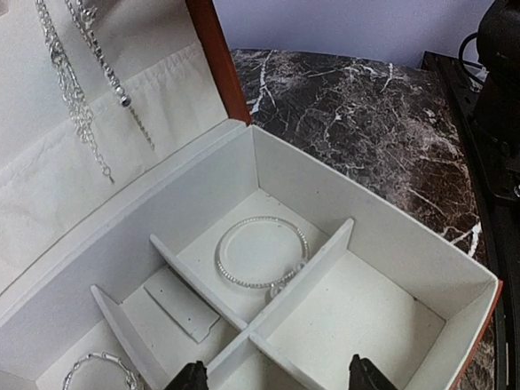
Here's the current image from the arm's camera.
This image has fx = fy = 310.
Moving the jewelry box seen at [106, 266] away from the photo's centre by pulling: which side is the puller on, right or left?
[A] right
[B] left
B

If the jewelry box seen at [106, 266] were nudged away from the picture's centre line, which way would it travel, right or left?
[A] left
[B] right
A

If a hand at the photo's centre retreats from the lid seen at [51, 182], does it go right or left?
[A] left
[B] right
B

